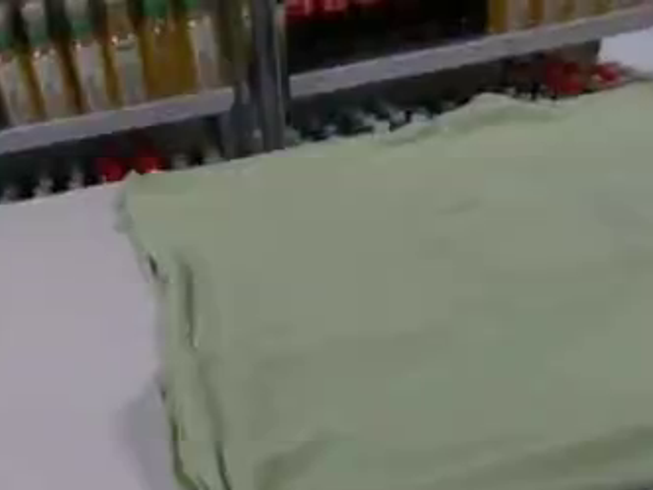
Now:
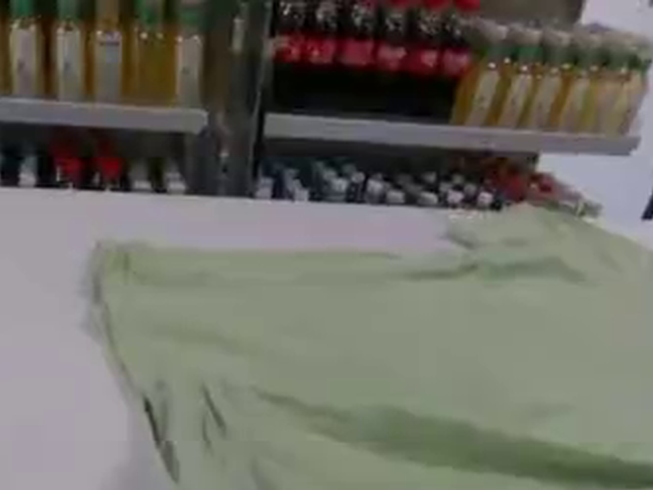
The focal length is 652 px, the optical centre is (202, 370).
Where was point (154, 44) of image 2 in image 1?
[168, 36]
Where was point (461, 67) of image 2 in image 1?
out of view
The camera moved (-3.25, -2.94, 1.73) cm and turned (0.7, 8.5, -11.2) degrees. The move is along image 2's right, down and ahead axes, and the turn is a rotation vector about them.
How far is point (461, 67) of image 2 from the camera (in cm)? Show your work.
Same point in image 1: out of view, so can't triangulate
Depth by eye ≈ 130.0 cm
